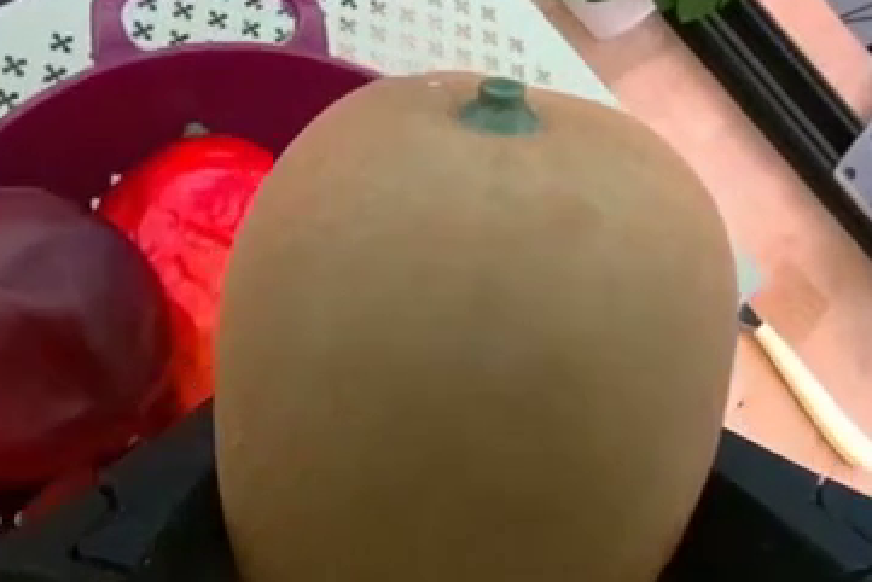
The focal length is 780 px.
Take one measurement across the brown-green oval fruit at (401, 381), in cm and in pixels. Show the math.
True size ≈ 4.8 cm
Endpoints: (219, 353), (718, 430)
Apparent size = sqrt((718 - 219)^2 + (430 - 353)^2) = 505 px
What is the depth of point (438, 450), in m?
0.068
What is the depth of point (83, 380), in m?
0.115
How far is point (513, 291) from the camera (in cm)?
6.6
